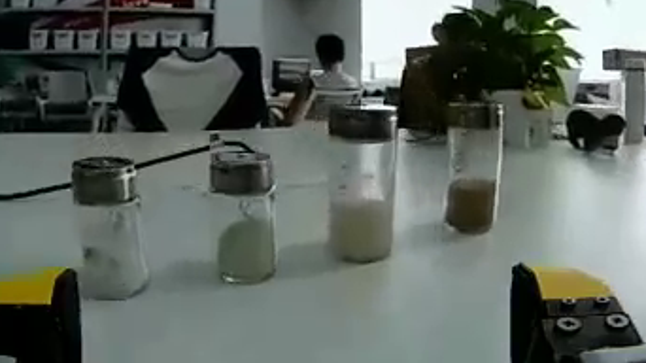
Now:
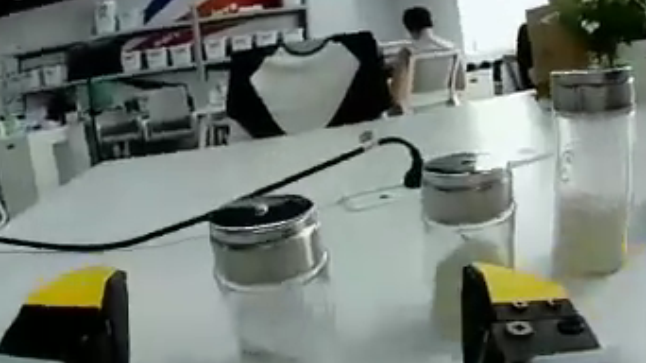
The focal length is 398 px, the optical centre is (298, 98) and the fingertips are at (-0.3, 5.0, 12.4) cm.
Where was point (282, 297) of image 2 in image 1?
[110, 216]
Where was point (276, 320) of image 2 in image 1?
[106, 233]
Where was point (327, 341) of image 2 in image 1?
[137, 253]
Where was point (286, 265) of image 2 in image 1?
[112, 195]
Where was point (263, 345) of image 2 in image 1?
[95, 247]
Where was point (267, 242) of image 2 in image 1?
[103, 179]
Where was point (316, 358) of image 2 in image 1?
[131, 264]
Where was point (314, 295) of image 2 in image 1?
[130, 220]
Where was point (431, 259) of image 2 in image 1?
[219, 224]
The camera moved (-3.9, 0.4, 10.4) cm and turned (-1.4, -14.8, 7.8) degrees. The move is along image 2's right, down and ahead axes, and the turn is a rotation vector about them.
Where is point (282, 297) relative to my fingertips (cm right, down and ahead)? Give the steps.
Match in image 1: (110, 216)
Lens distortion: noticeable, but triangulation still works here
Corrected for the turn = (110, 216) rotated by (1.4, 14.8, -7.8) degrees = (240, 213)
Shift in y = 213 − 297 = -84 px
Pixels from centre = 213 − 98 = 115 px
Depth = (focal length × move down − pixels from centre × move ahead) / shift = (398 × 0.4 − 115 × 10.4) / (-84) = (159.2 − 1196) / (-84) = -1036.8 / (-84) = 12.3 cm
Right of the camera ≈ -0.6 cm
Down from the camera ≈ 6.7 cm
From the fingertips = (right, down, depth) − fingertips = (-0.6, 6.7, 12.3) − (-0.3, 5.0, 12.4) = (-0.3, 1.7, -0.1) cm
Between the fingers? maybe
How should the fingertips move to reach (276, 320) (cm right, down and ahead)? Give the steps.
Match in image 1: (106, 233)
Lens distortion: noticeable, but triangulation still works here
Corrected for the turn = (106, 233) rotated by (1.4, 14.8, -7.8) degrees = (239, 228)
Shift in y = 228 − 320 = -92 px
Pixels from centre = 228 − 98 = 130 px
Depth = (focal length × move down − pixels from centre × move ahead) / shift = (398 × 0.4 − 130 × 10.4) / (-92) = (159.2 − 1352) / (-92) = -1192.8 / (-92) = 13.0 cm
Right of the camera ≈ -0.8 cm
Down from the camera ≈ 8.2 cm
From the fingertips = (right, down, depth) − fingertips = (-0.8, 8.2, 13.0) − (-0.3, 5.0, 12.4) = (-0.5, 3.2, 0.6) cm
Between the fingers? no
